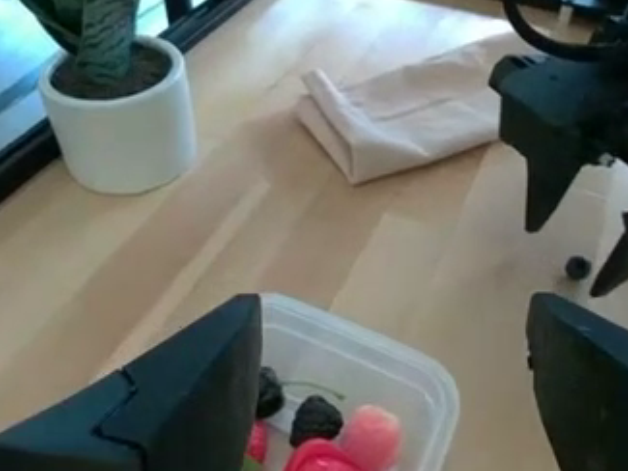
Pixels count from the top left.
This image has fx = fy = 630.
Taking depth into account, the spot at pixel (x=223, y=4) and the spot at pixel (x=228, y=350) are 24 inches apart.
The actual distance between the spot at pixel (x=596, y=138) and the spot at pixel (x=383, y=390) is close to 6 inches.
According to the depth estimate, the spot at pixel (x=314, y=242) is 17 inches from the camera.
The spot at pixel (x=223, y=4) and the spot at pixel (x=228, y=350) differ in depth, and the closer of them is the spot at pixel (x=228, y=350).
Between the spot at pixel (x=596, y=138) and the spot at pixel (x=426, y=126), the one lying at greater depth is the spot at pixel (x=426, y=126).
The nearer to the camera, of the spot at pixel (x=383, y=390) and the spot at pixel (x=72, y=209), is the spot at pixel (x=383, y=390).
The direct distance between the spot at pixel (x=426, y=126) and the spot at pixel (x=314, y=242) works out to 6 inches.
